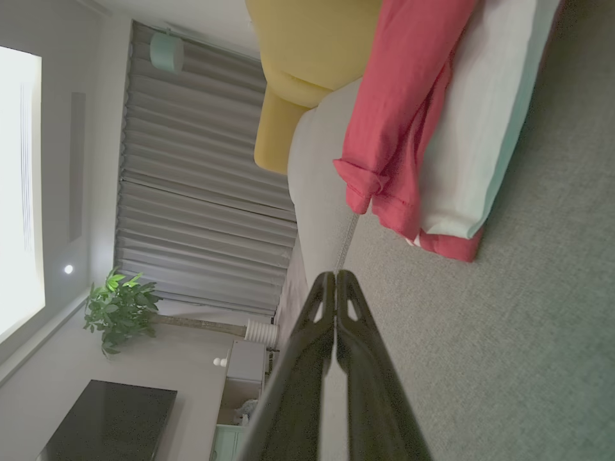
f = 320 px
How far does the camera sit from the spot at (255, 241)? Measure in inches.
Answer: 154.5 in
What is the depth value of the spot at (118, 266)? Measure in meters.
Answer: 3.935 m
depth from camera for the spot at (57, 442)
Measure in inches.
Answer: 83.4 in
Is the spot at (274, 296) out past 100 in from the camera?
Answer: yep
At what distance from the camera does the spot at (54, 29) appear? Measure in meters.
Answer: 2.669 m
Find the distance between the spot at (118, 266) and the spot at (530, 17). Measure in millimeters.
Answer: 4513 mm
